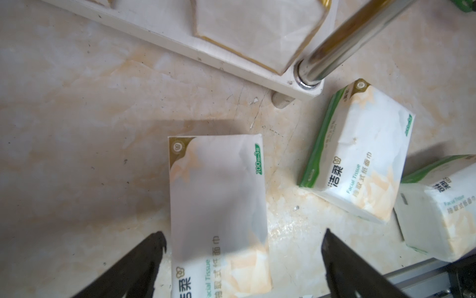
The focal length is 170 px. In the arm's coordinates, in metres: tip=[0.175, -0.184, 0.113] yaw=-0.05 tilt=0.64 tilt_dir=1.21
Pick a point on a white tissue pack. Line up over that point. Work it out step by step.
White tissue pack: at (220, 255)
Going straight down, the gripper lands at: (228, 218)
Offset right in the picture ≈ -0.006 m
Offset up in the picture ≈ -0.026 m
Picture right, in the arm's axes = (cos(yaw), sin(yaw)) = (cos(-0.05), sin(-0.05)) = (0.999, -0.050)
Picture up, in the arm's axes = (-sin(yaw), cos(yaw)) = (0.050, 0.999)
Move = offset right × picture right + offset up × picture up = -0.006 × (0.999, -0.050) + (-0.026) × (0.050, 0.999) = (-0.007, -0.026) m
New position = tip + move = (0.175, -0.184) + (-0.007, -0.026) = (0.168, -0.210) m
Distance to move = √((-0.007)² + (-0.026)²) = 0.027 m
Already lined up (within 0.02 m)? 0.027 ≥ 0.02, so no
